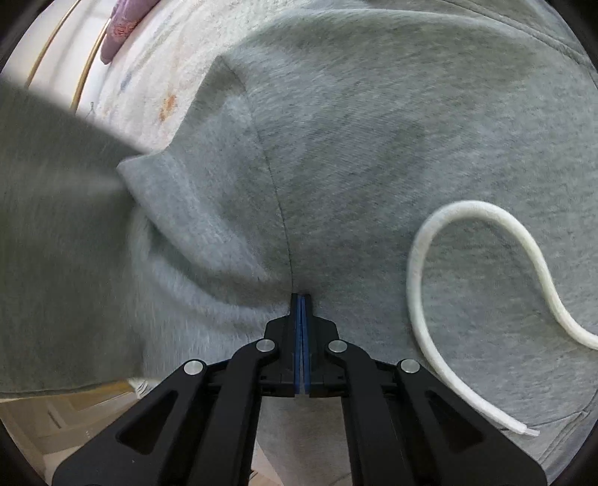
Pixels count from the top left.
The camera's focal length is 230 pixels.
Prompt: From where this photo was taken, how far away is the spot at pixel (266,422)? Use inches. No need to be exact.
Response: about 5 in

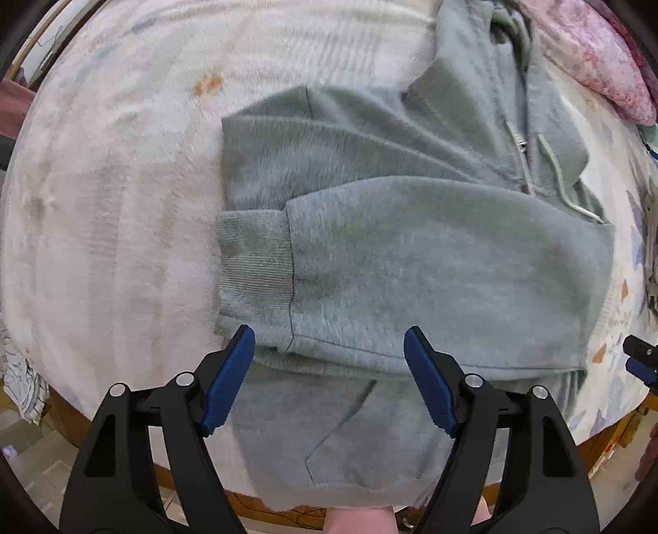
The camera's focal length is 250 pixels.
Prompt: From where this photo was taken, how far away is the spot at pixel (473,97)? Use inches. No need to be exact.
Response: about 6 in

